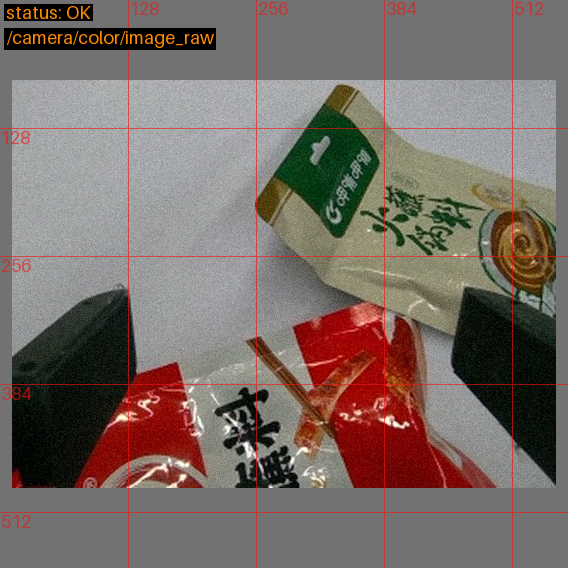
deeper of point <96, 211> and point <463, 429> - Point <96, 211>
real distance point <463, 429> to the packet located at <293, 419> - 8.0 centimeters
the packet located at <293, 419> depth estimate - 16.0 centimeters
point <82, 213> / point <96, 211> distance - 0.9 centimeters
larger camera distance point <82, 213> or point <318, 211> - Point <82, 213>
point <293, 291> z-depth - 20.3 centimeters
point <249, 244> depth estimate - 21.5 centimeters
